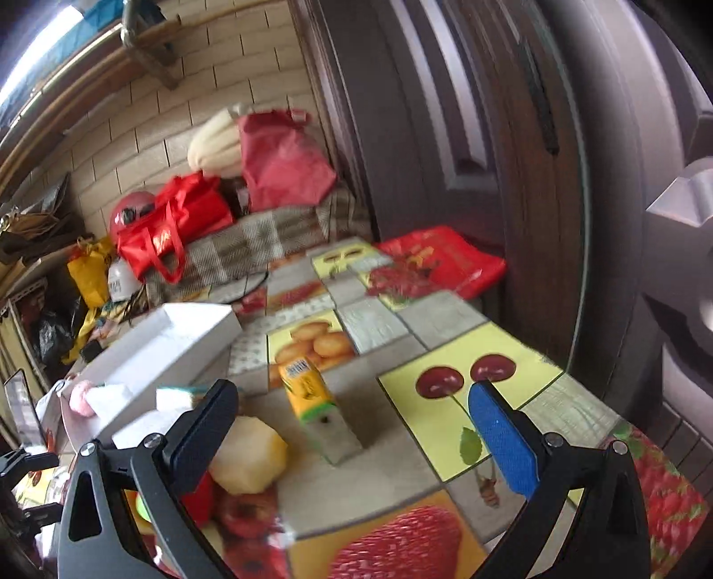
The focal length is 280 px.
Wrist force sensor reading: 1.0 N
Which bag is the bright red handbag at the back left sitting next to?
A pinkish-red bag
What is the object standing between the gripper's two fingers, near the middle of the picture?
It is a small carton with a yellow and green top.
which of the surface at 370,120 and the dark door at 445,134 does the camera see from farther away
surface at 370,120
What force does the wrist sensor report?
1.0 N
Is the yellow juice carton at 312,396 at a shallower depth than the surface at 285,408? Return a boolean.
True
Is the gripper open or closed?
The gripper is open.
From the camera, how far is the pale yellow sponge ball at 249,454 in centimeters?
15.9
